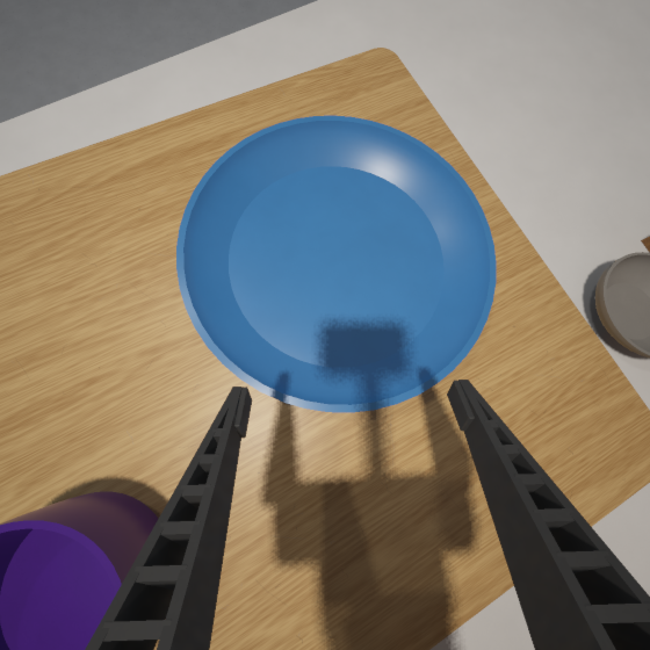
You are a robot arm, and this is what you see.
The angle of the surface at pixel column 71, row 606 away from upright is 90 degrees.
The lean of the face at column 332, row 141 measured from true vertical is 52 degrees.
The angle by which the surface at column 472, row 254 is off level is 40 degrees.
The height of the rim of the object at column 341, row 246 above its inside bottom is 2.0 cm.
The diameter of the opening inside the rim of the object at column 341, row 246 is 21.5 cm.
